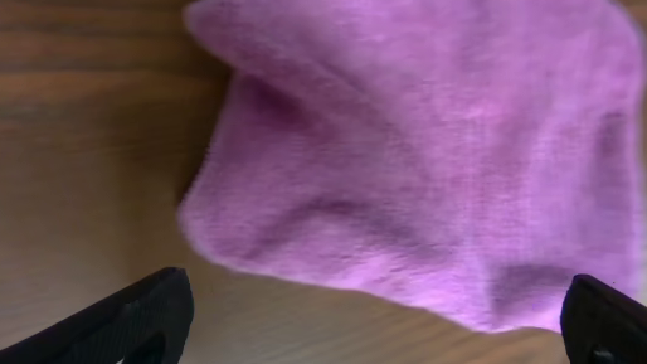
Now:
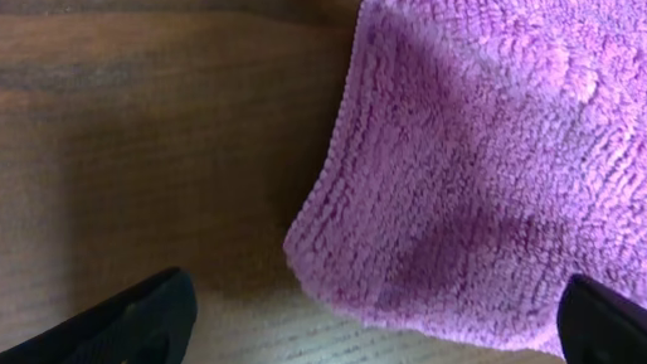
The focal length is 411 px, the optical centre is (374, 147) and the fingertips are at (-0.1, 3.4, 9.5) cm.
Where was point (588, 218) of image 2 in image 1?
[387, 198]
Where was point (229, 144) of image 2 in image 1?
[142, 154]
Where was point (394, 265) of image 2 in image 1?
[255, 232]
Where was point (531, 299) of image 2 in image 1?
[346, 248]
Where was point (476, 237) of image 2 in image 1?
[310, 211]
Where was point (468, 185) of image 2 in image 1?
[307, 180]
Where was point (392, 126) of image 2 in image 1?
[249, 141]
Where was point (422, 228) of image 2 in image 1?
[275, 208]
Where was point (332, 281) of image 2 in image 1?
[210, 239]
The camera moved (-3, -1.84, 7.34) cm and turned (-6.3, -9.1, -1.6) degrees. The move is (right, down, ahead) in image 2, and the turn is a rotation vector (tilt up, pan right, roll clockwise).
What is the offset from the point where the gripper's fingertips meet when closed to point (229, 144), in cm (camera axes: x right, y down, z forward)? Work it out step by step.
Match in image 1: (142, 154)
Lens distortion: small
Corrected for the turn = (142, 154) rotated by (6.3, 9.1, 1.6) degrees = (221, 105)
Disparity in y = 105 - 144 = -39 px
Pixels from centre = 105 - 147 = -42 px
Depth = (focal length × move down - pixels from centre × move ahead) / disparity = (411 × (-1.84) - (-42) × 7.34) / (-39) = (-756.24 - (-308.28)) / (-39) = -447.96 / (-39) = 11.5 cm
Right of the camera = (x - centre x) × depth / focal length = (229 - 374) × 11.5 / 411 = -4.1 cm
Down from the camera = (y - centre y) × depth / focal length = (144 - 147) × 11.5 / 411 = -0.1 cm
Offset = (right, down, depth) - fingertips = (-4.1, -0.1, 11.5) - (-0.1, 3.4, 9.5) = (-4.0, -3.5, 2.0) cm
Between the fingers? no
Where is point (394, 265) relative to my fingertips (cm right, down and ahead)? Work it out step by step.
Match in image 1: (255, 232)
Lens distortion: small
Corrected for the turn = (255, 232) rotated by (6.3, 9.1, 1.6) degrees = (323, 181)
Disparity in y = 181 - 265 = -84 px
Pixels from centre = 181 - 147 = 34 px
Depth = (focal length × move down - pixels from centre × move ahead) / disparity = (411 × (-1.84) - 34 × 7.34) / (-84) = (-756.24 - 249.56) / (-84) = -1005.8 / (-84) = 12.0 cm
Right of the camera = (x - centre x) × depth / focal length = (394 - 374) × 12.0 / 411 = 0.6 cm
Down from the camera = (y - centre y) × depth / focal length = (265 - 147) × 12.0 / 411 = 3.4 cm
Offset = (right, down, depth) - fingertips = (0.6, 3.4, 12.0) - (-0.1, 3.4, 9.5) = (0.7, 0.0, 2.5) cm
Between the fingers? no
